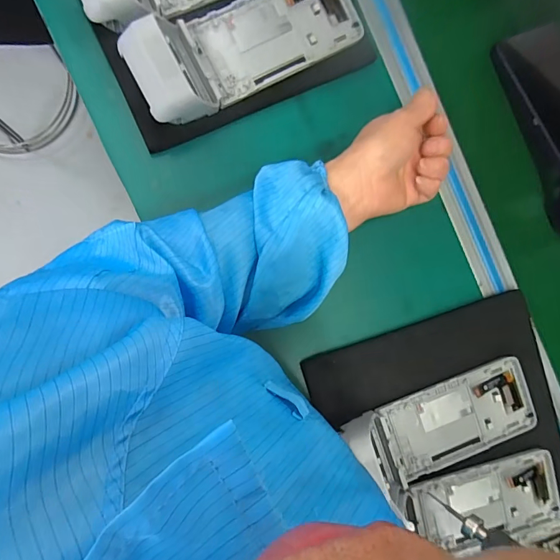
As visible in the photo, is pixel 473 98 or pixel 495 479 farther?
pixel 473 98

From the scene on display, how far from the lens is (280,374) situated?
31.7cm

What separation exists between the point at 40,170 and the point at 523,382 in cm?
114.0

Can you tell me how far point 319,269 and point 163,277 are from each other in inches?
5.63

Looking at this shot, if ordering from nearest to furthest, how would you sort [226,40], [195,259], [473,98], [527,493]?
1. [195,259]
2. [226,40]
3. [527,493]
4. [473,98]

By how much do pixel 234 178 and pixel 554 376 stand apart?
16.15 inches

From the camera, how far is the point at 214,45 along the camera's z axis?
1.293 ft

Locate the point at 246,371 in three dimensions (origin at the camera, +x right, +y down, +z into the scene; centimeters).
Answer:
(-2.5, 6.5, 27.4)

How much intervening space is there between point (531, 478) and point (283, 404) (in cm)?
33.7

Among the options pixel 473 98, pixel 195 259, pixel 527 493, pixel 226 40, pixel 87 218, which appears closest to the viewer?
pixel 195 259

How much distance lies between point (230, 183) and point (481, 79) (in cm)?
30.4

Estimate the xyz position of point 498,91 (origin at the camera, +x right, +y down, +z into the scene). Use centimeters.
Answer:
(23.6, -20.3, 47.8)

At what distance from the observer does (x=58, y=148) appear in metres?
1.038

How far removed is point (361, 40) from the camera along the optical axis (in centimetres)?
42.2

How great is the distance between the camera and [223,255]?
0.323m

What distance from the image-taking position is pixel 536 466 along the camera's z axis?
0.441 m

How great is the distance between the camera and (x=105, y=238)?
31.4cm

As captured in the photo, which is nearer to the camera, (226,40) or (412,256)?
(226,40)

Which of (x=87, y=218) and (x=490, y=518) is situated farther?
(x=87, y=218)

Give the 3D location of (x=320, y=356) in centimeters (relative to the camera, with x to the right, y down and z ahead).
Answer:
(4.0, 8.1, 41.4)

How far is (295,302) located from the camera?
1.236ft

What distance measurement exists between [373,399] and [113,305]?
295 millimetres

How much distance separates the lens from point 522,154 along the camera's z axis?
0.480 m
